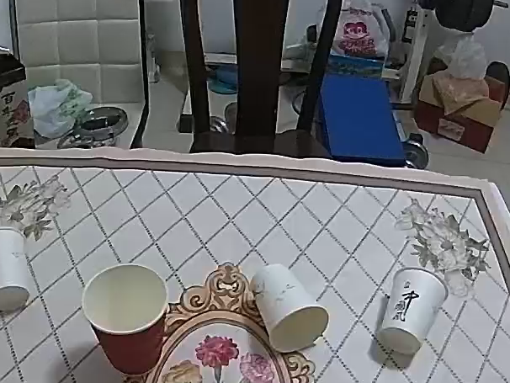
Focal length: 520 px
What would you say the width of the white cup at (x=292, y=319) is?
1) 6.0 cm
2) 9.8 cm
1

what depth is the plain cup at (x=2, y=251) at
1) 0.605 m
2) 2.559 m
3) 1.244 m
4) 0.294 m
1

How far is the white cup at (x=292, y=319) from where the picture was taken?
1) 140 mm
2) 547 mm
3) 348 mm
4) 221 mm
2

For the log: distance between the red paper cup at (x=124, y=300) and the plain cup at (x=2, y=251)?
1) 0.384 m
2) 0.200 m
2

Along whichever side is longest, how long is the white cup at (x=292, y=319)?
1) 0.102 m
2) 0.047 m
1

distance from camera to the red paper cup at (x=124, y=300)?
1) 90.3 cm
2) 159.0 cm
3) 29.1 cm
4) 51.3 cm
4

